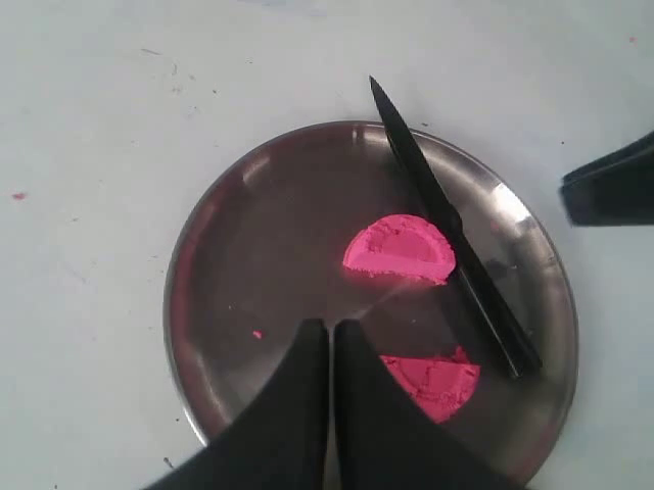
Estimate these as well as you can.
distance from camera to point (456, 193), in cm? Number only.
37.4
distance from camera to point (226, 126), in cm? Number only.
37.2
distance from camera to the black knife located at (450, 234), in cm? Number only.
34.2
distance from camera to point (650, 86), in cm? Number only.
46.1
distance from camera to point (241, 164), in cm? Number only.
34.3
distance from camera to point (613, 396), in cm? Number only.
32.7
